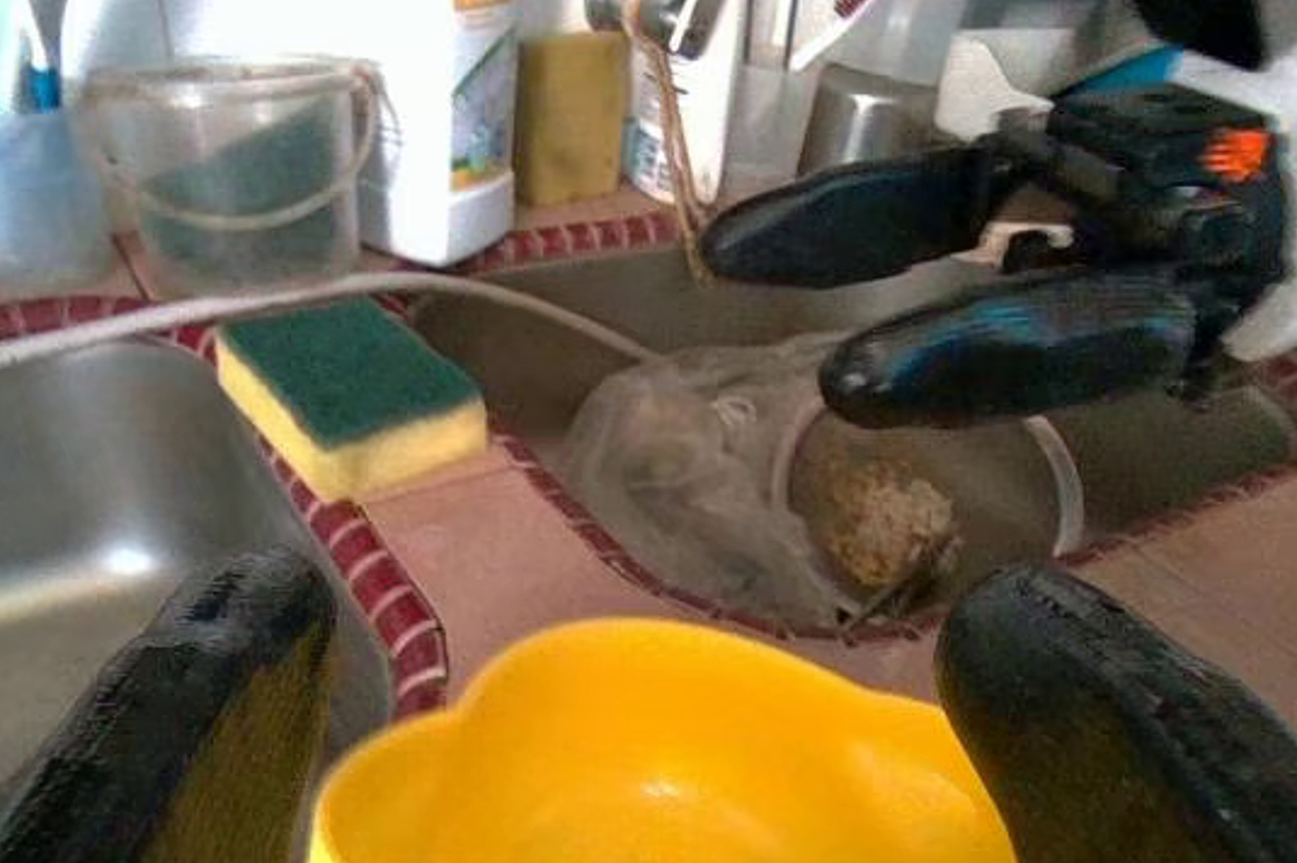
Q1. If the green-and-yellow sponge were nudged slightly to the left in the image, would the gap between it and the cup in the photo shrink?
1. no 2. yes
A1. 2. yes

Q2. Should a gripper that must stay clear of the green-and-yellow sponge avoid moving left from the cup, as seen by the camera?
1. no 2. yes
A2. 1. no

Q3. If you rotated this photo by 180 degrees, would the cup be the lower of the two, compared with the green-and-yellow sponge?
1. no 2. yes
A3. 2. yes

